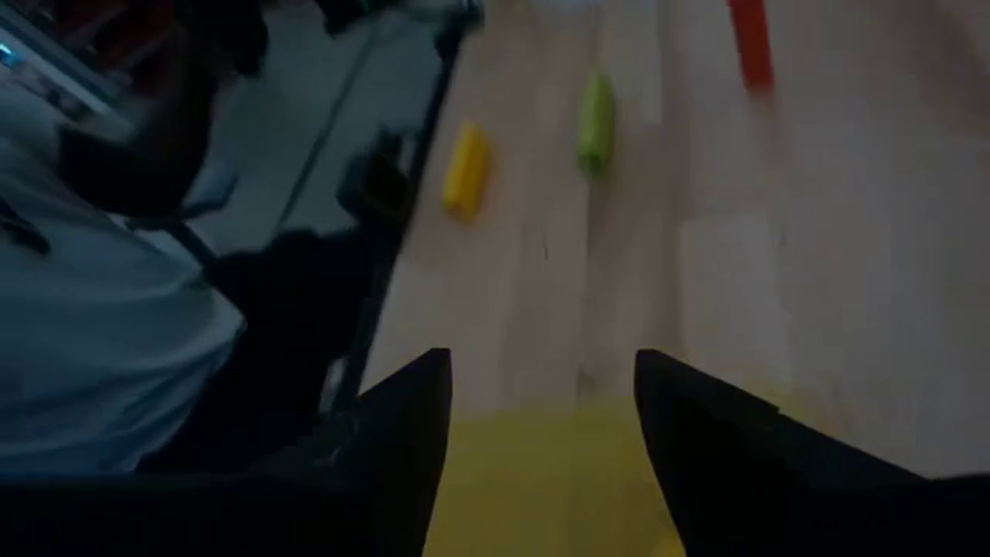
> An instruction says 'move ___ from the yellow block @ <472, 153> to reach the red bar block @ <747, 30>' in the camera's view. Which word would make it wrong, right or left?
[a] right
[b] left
b
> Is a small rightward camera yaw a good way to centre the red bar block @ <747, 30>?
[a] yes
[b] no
a
